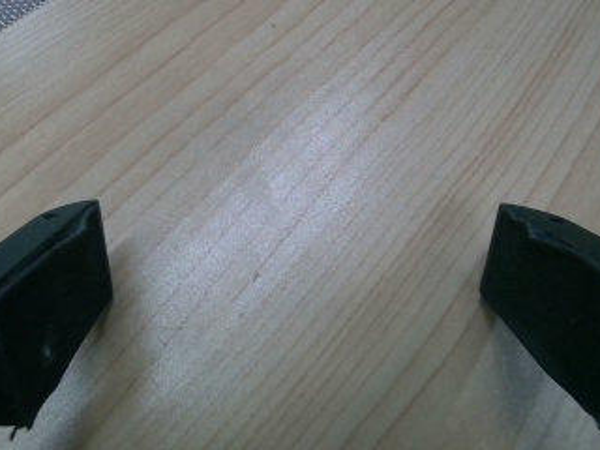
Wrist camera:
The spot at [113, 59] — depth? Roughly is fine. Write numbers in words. Twelve centimetres.
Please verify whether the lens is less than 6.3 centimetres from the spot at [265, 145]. No.
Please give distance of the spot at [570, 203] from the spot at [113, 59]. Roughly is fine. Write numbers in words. Fourteen centimetres.
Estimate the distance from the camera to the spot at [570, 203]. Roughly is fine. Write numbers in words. Twelve centimetres.
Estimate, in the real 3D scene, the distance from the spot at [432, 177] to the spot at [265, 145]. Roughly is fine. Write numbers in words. Five centimetres.
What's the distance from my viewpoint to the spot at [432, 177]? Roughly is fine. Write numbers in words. Twelve centimetres.
